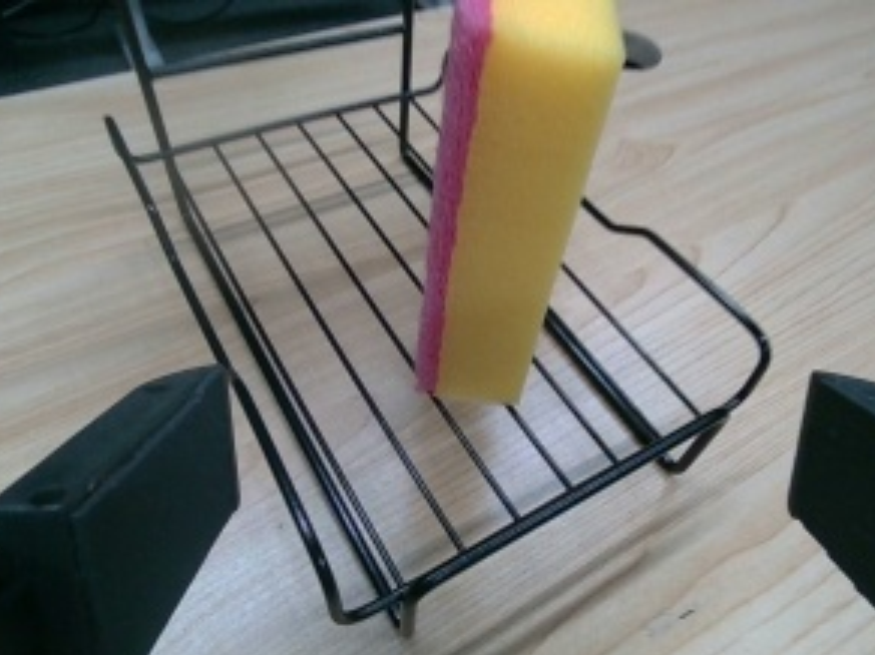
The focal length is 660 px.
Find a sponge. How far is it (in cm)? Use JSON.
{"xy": [539, 49], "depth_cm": 11.0}
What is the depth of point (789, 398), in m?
0.25
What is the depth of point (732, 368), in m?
0.26
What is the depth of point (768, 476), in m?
0.23
